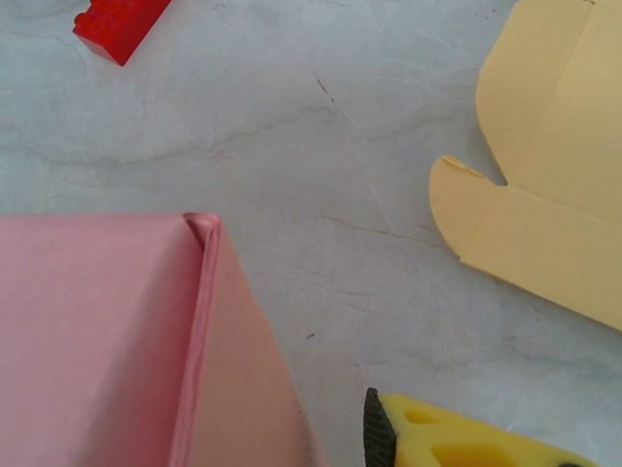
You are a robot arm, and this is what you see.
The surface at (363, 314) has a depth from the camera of 20.2 centimeters.
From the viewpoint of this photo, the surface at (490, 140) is 19.8 centimeters away.
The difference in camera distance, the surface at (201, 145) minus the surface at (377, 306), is 4.9 centimeters.
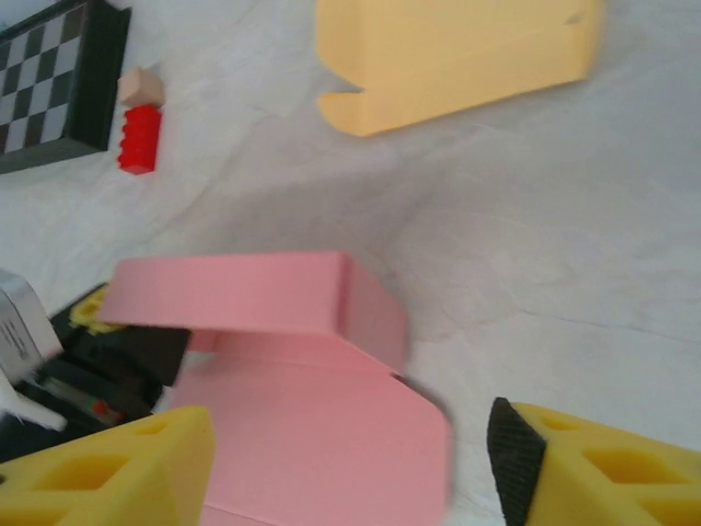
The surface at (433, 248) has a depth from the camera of 28.0 centimeters.
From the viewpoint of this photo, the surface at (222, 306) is 20.3 centimeters away.
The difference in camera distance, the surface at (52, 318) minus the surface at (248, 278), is 3.7 centimeters.
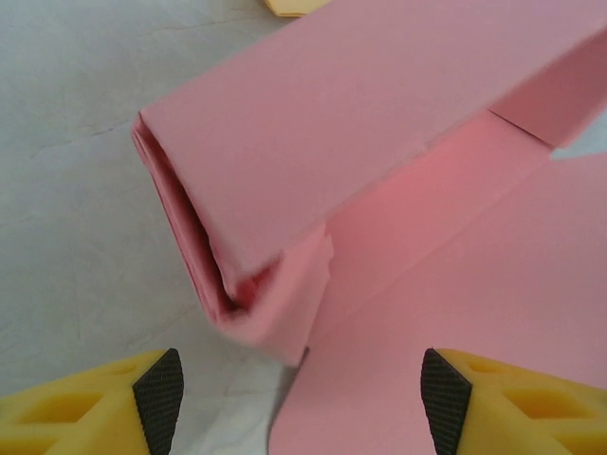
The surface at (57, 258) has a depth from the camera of 13.1 centimeters.
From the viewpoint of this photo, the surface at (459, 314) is 16.2 centimeters away.
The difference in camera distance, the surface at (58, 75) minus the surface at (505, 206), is -2.4 centimeters.
